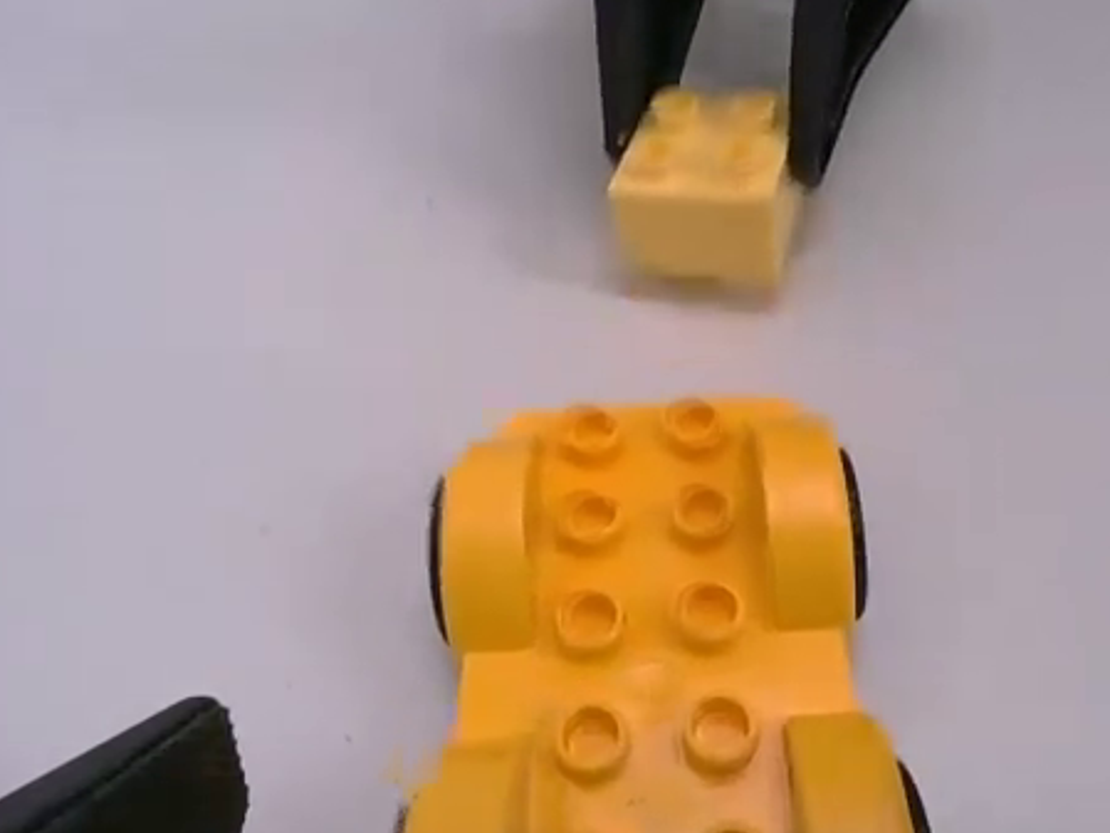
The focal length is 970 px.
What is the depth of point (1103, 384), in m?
0.187
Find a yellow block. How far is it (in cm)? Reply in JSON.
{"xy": [705, 201], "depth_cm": 18.0}
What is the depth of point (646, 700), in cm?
12.4
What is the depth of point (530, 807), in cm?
11.2
